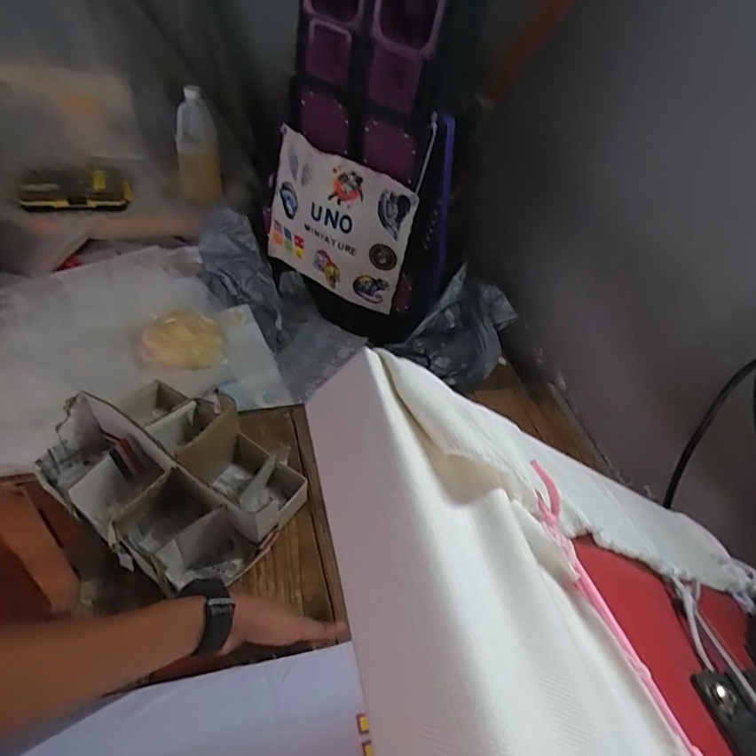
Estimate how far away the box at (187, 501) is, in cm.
67.2
